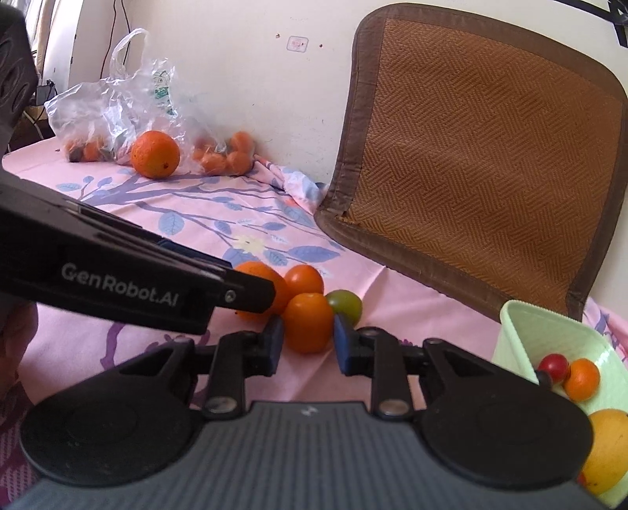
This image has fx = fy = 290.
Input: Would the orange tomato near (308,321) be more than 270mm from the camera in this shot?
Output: no
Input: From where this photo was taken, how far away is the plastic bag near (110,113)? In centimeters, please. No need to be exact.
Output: 36
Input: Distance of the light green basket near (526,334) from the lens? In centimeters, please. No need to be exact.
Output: 18
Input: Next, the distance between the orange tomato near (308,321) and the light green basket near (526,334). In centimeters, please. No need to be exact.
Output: 18
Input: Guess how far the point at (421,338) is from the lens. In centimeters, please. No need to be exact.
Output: 20
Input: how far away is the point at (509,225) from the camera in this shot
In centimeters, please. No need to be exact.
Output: 29
